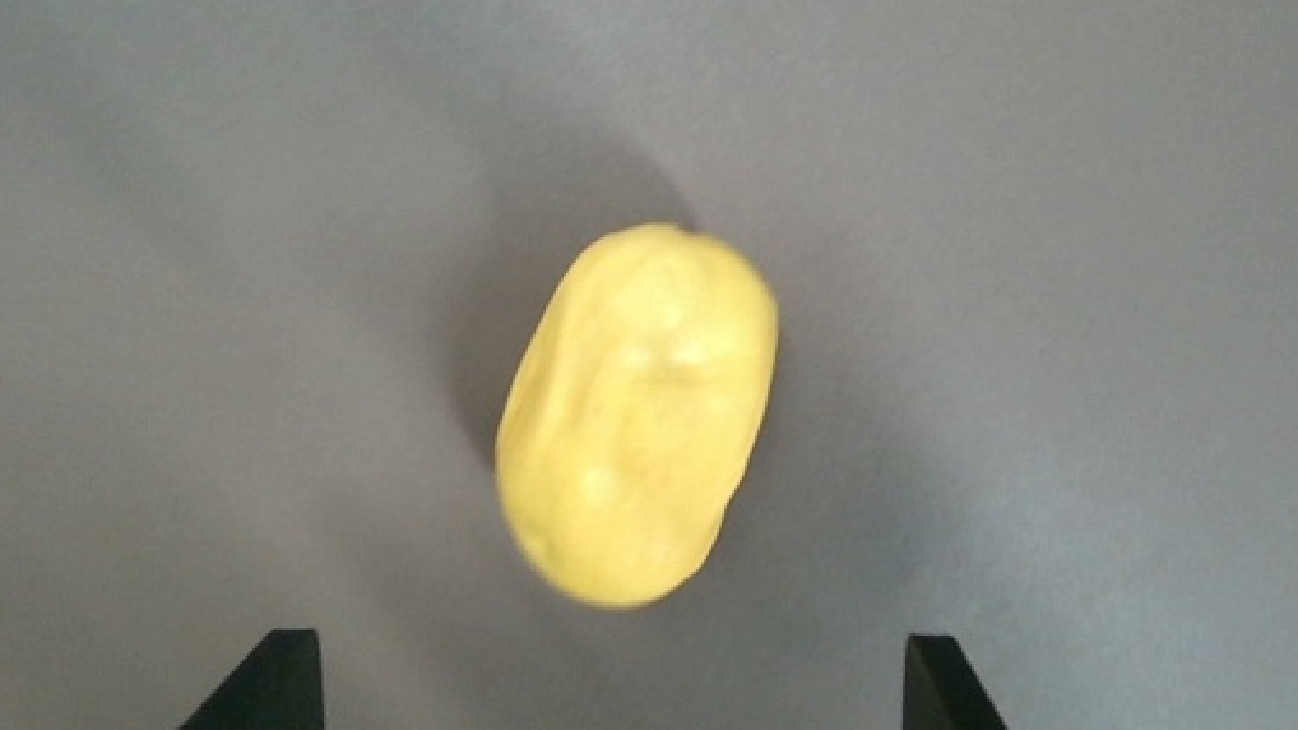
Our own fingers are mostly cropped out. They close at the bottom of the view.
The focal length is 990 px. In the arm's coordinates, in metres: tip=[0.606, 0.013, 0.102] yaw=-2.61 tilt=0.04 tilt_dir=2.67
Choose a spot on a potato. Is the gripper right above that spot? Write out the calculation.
Potato: at (643, 379)
Going straight down, the gripper lands at: (622, 601)
Gap right in the picture ≈ 0.006 m
Gap up in the picture ≈ 0.049 m
Picture right, in the arm's axes = (cos(yaw), sin(yaw)) = (cos(-2.61), sin(-2.61)) = (-0.862, -0.507)
Picture up, in the arm's axes = (-sin(yaw), cos(yaw)) = (0.507, -0.862)
Move = gap right · picture right + gap up · picture up = 0.006 · (-0.862, -0.507) + 0.049 · (0.507, -0.862) = (0.020, -0.045) m
Target = tip + move = (0.606, 0.013) + (0.020, -0.045) = (0.626, -0.032) m
Distance to move = √(0.020² + (-0.045)²) = 0.049 m
Lined up (within 0.02 m)? 0.049 ≥ 0.02, so no
